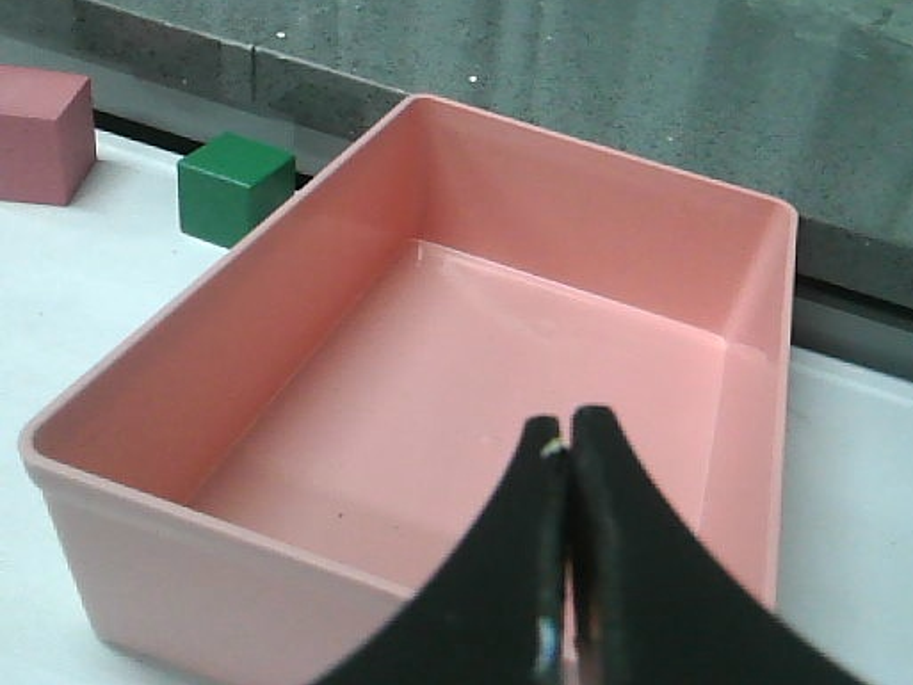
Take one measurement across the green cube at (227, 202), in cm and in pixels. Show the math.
Physical size ≈ 6.6 cm
Endpoints: (214, 243), (247, 140)
Size in pixels = √((247 - 214)² + (243 - 140)²) = 108 px
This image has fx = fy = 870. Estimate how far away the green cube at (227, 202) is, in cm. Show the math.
Distance = focal length × physical size / size in pixels = 870 × 6.6 / 108 = 53.2 cm
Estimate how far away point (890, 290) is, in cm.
52.5
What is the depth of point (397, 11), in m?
0.648
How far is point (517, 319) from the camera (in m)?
0.522
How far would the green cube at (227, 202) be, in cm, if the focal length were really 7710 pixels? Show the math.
Distance = focal length × physical size / size in pixels = 7710 × 6.6 / 108 = 471.2 cm
